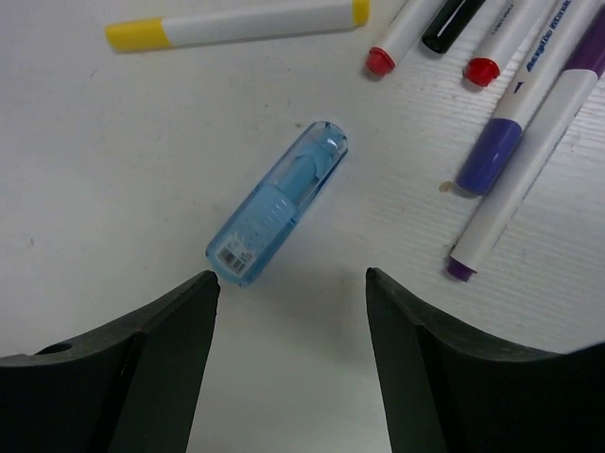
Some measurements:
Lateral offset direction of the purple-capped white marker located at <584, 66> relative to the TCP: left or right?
Right, that's it.
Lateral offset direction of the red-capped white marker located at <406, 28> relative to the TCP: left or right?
Right, that's it.
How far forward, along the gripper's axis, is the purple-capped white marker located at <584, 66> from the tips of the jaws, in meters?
0.055 meters from the fingertips.
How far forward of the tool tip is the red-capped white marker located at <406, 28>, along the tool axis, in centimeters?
7.5 centimeters ahead.
